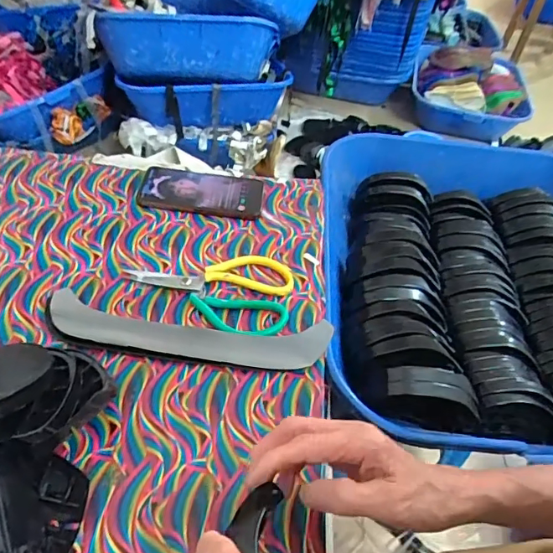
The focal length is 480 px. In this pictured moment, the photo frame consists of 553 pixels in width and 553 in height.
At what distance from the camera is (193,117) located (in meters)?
1.670

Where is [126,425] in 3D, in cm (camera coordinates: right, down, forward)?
(-13.6, 13.5, 43.2)

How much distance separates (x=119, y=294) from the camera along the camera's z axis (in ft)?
1.731

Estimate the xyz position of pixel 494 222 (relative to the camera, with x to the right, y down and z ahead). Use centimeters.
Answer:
(41.0, -10.2, 89.5)

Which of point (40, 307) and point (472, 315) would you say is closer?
point (40, 307)

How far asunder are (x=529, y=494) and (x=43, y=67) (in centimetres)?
196.9

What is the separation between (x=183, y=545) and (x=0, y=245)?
1.321 feet

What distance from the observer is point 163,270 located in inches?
21.98

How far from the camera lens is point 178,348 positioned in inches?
18.86

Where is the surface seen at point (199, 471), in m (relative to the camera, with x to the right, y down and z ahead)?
(-0.066, 0.168, 0.410)

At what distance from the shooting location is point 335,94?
91.40 inches

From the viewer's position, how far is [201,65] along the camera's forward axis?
1.565m

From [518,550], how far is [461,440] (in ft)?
0.349

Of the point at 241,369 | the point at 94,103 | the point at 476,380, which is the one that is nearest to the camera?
the point at 241,369

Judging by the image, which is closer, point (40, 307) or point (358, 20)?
point (40, 307)

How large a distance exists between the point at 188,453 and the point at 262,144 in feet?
4.762

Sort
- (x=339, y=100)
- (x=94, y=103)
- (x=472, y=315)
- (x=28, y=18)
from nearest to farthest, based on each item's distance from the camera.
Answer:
(x=472, y=315)
(x=94, y=103)
(x=28, y=18)
(x=339, y=100)

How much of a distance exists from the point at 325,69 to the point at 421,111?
1.726 ft

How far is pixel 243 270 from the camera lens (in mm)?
572

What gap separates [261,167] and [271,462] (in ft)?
5.424

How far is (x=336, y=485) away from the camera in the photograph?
0.315m

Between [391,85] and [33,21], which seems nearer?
[33,21]

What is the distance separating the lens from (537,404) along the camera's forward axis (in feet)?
2.072
